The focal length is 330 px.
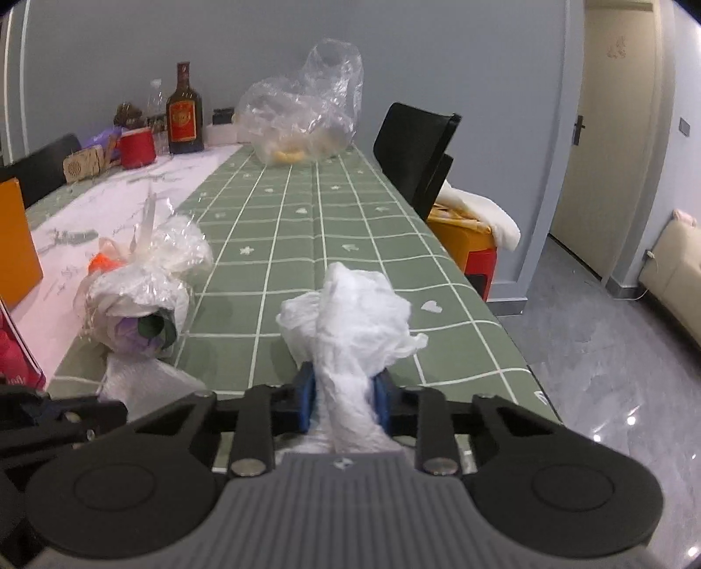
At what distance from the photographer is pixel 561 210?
7.049ft

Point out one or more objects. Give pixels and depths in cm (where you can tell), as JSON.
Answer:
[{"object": "orange box", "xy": [13, 245]}, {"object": "black chair", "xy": [412, 153], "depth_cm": 53.8}, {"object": "dark bottle", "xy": [184, 116], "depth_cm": 65.5}, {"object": "crumpled white cloth", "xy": [351, 315], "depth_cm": 12.5}, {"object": "clear plastic bag", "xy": [307, 118]}, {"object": "red mug", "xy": [138, 149], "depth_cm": 59.0}]

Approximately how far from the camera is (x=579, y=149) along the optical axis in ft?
5.990

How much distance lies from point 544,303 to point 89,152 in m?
1.989

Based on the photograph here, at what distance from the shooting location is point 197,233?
217 mm

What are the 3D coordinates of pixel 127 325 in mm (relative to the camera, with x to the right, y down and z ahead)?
(-123, 17, 155)

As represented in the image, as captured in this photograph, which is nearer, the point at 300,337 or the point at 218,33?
the point at 300,337

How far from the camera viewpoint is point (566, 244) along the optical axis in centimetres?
213.1

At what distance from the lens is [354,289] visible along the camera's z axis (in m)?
0.133

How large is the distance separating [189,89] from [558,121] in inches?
49.02

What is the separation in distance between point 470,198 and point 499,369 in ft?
2.540

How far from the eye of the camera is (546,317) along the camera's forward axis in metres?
1.440

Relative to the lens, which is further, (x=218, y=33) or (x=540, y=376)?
(x=540, y=376)

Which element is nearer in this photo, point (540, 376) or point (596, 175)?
point (540, 376)

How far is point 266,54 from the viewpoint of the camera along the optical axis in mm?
729

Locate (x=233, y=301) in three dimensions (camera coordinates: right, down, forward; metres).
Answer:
(-0.082, 0.004, 0.229)

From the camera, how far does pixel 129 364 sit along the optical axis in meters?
0.157

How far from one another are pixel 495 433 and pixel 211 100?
1031 mm
